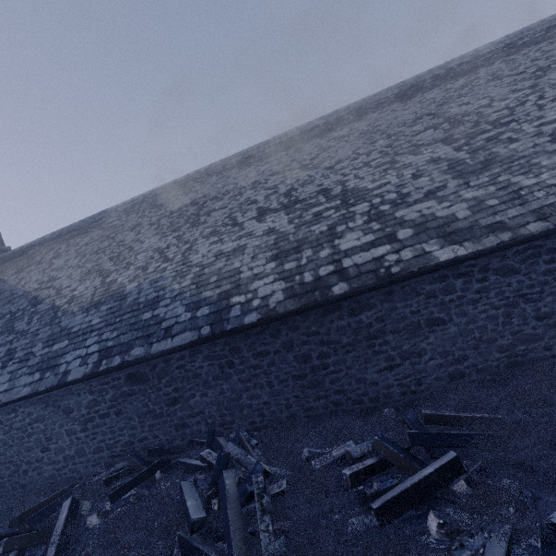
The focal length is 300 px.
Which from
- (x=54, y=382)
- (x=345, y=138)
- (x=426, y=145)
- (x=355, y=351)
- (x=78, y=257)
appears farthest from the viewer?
(x=78, y=257)

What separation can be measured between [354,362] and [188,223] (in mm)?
7356

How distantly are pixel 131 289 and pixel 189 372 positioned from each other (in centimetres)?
358

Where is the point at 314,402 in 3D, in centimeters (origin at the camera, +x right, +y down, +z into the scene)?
(83, 278, 660)

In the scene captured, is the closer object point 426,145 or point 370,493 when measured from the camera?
point 370,493

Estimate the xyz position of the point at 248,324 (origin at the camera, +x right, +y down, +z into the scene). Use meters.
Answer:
(-0.65, 1.01, 6.49)

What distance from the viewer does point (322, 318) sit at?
6.40 metres

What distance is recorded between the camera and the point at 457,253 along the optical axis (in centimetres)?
567

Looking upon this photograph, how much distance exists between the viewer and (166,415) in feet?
23.9

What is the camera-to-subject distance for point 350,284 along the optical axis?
20.1 feet

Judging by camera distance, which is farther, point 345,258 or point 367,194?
point 367,194

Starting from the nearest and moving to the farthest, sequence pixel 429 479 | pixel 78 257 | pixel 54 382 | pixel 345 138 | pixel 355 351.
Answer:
pixel 429 479 → pixel 355 351 → pixel 54 382 → pixel 345 138 → pixel 78 257

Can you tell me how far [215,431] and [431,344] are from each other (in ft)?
17.4

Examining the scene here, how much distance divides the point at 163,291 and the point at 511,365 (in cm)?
839

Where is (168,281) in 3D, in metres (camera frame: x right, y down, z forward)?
(-3.17, 0.10, 8.59)

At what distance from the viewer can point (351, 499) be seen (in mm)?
4258

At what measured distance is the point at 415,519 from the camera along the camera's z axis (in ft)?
12.5

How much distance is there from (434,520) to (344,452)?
1793 mm

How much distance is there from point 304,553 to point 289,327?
371cm

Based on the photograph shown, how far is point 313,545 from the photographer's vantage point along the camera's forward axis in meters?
3.88

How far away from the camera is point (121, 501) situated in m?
6.50

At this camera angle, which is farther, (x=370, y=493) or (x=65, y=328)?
(x=65, y=328)

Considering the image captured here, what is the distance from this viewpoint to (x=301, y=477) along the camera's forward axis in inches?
193
